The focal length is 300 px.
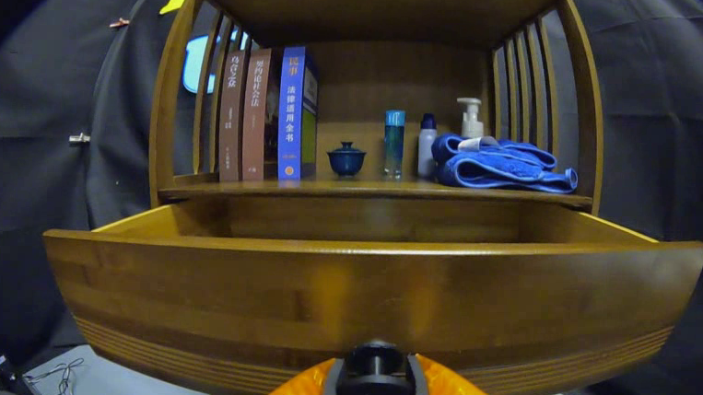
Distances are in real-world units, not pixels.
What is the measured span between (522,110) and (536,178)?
222 mm

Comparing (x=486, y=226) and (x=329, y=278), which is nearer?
(x=329, y=278)

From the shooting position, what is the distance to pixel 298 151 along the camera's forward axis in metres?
0.49

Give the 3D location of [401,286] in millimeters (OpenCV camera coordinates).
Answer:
(23, 47, 133)

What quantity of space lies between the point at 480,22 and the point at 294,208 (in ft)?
1.70

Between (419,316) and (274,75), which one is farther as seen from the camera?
(274,75)

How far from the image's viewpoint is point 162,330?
0.15 meters

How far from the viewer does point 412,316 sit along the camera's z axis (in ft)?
0.44

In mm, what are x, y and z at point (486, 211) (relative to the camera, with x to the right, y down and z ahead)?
(186, 18, 387)

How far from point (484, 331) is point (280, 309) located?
0.11 metres

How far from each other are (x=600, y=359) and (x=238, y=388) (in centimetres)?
25.3

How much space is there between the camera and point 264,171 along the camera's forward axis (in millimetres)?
494

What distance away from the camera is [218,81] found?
1.444ft

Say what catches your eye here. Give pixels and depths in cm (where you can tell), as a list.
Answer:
- small blue lidded cup [346, 158]: 52.2 cm
- small white bottle [427, 145]
- pump bottle [470, 118]: 52.7 cm
- folded blue towel [505, 166]: 32.8 cm

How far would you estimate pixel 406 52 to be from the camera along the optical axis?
1.975 ft

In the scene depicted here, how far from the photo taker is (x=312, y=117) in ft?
1.88

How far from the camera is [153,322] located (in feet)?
0.48

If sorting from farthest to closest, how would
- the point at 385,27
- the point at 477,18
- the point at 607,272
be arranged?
the point at 385,27
the point at 477,18
the point at 607,272
